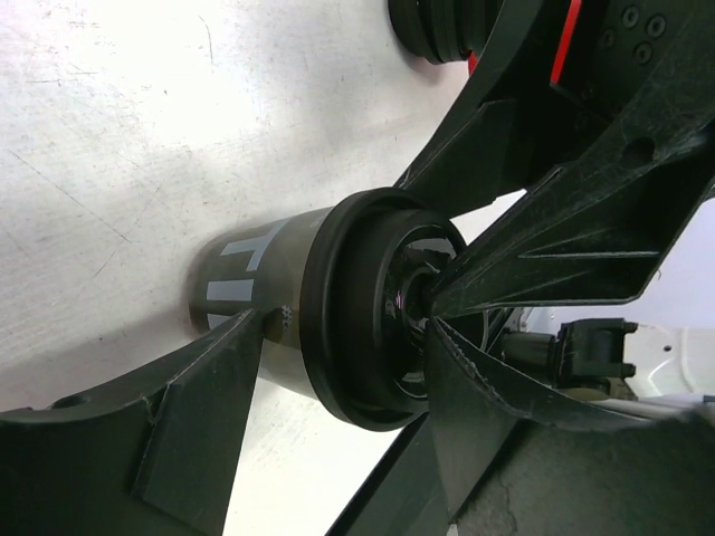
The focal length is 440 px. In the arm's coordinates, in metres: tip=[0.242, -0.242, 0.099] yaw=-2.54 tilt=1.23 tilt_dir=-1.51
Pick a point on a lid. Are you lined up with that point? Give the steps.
Lid: pixel (374, 325)
Where the gripper would land if it went straight down: (340, 323)
Gap right in the picture ≈ -0.010 m, after correcting for the viewing angle (in raw pixels, the point is right of the landing spot)
Gap up in the picture ≈ 0.001 m
Picture right, in the arm's axes = (cos(yaw), sin(yaw)) = (cos(-2.54), sin(-2.54)) = (-0.824, -0.566)
Picture up, in the arm's axes = (-sin(yaw), cos(yaw)) = (0.566, -0.824)
Move = gap right · picture right + gap up · picture up = -0.010 · (-0.824, -0.566) + 0.001 · (0.566, -0.824) = (0.009, 0.005) m
Target = tip + move = (0.242, -0.242) + (0.009, 0.005) = (0.251, -0.237) m
Distance to move = √(0.009² + 0.005²) = 0.010 m
Lined up (within 0.02 m)? 0.010 < 0.02, so yes
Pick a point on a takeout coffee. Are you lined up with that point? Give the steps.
Takeout coffee: pixel (264, 285)
Where the gripper would land if it went straight down: (340, 323)
Gap right in the picture ≈ -0.013 m
Gap up in the picture ≈ 0.013 m
Picture right, in the arm's axes = (cos(yaw), sin(yaw)) = (cos(-2.54), sin(-2.54)) = (-0.824, -0.566)
Picture up, in the arm's axes = (-sin(yaw), cos(yaw)) = (0.566, -0.824)
Move = gap right · picture right + gap up · picture up = -0.013 · (-0.824, -0.566) + 0.013 · (0.566, -0.824) = (0.018, -0.003) m
Target = tip + move = (0.242, -0.242) + (0.018, -0.003) = (0.260, -0.245) m
Distance to move = √(0.018² + (-0.003)²) = 0.018 m
Lined up (within 0.02 m)? 0.018 < 0.02, so yes
